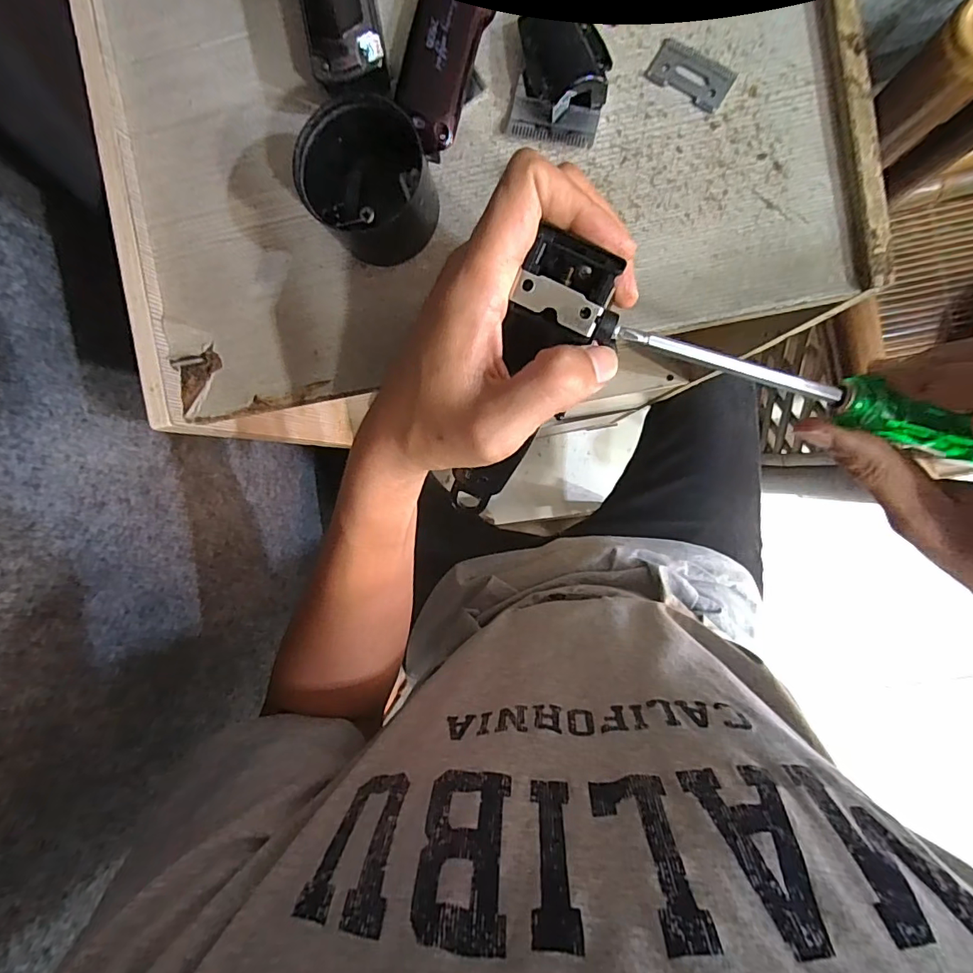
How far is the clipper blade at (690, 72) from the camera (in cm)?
25.1
